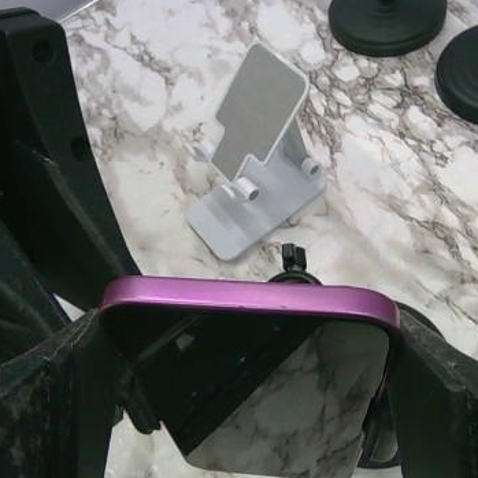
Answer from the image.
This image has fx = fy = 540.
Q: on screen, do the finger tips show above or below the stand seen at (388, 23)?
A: below
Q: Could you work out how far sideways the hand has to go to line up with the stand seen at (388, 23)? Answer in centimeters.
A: right: 11.6
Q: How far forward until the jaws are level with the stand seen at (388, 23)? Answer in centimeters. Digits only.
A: 40.3
